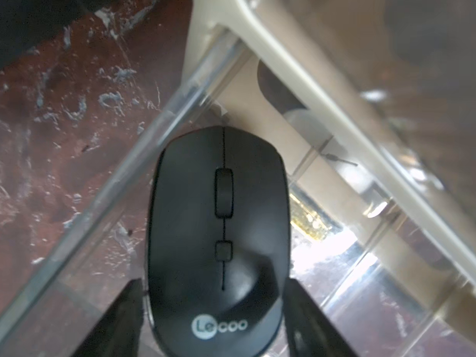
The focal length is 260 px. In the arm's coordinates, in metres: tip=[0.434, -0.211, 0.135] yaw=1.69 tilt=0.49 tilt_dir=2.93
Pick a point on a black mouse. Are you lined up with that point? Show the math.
Black mouse: at (218, 225)
Where the gripper would land: (212, 290)
Offset right in the image: about 0.003 m
Offset up in the image: about 0.022 m
Image right, in the arm's axes = (cos(yaw), sin(yaw)) = (cos(1.69), sin(1.69)) = (-0.119, 0.993)
Image up, in the arm's axes = (-sin(yaw), cos(yaw)) = (-0.993, -0.119)
Move = offset right * image right + offset up * image up = 0.003 * (-0.119, 0.993) + 0.022 * (-0.993, -0.119) = (-0.022, 0.000) m
New position = tip + move = (0.434, -0.211) + (-0.022, 0.000) = (0.412, -0.211) m
Length of the move = sqrt((-0.022)^2 + 0.000^2) = 0.022 m
Lined up (within 0.02 m)? 0.022 >= 0.02, so no
